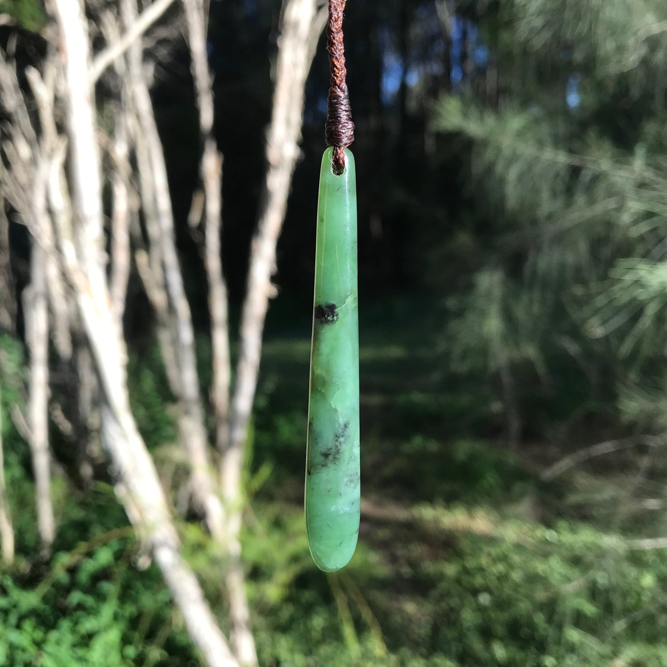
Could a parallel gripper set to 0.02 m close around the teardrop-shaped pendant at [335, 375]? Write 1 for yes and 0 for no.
1
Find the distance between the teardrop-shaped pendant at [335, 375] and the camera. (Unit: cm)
14.6
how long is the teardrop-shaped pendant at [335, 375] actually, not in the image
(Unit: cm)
7.5
